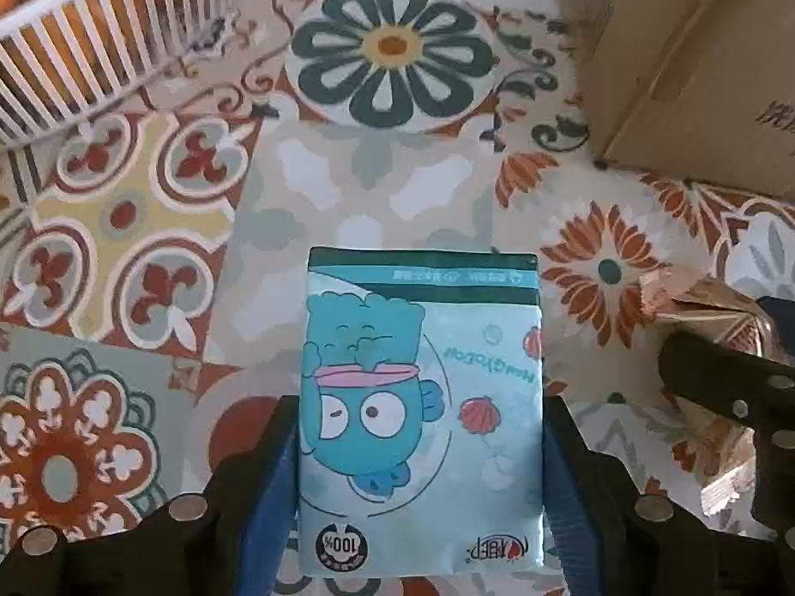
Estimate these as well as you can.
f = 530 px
Of the patterned cloth located at x=126, y=242 and the tissue pack located at x=422, y=413, the one nearer the lens is the tissue pack.
The span of the tissue pack located at x=422, y=413 from edge to edge is 2.0in.
Between the tissue pack located at x=422, y=413 and the patterned cloth located at x=126, y=242, the distance is 5.4in.
